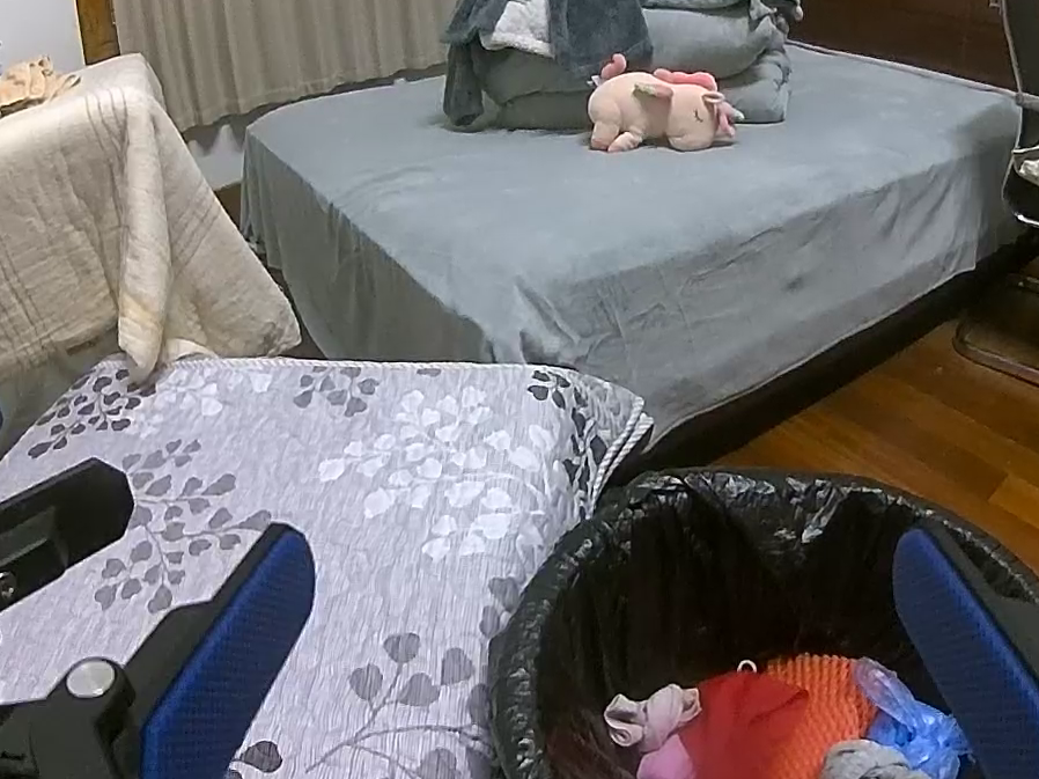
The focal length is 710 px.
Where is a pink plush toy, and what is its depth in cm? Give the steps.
Location: (631, 108)
Edge pixels: (588, 103), (728, 103)
Span in the image = 728 − 588 = 140 px
Physical span ≈ 28.3 cm
Distance = focal length × physical span ÷ span in the image = 710 × 28.3 ÷ 140 = 143.5 cm
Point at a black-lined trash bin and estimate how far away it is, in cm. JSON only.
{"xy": [694, 572], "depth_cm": 45.9}
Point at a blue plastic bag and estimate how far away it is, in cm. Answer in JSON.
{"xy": [926, 734], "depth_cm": 35.9}
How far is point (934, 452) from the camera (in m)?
1.242
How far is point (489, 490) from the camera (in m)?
0.500
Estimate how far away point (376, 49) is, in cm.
259.0
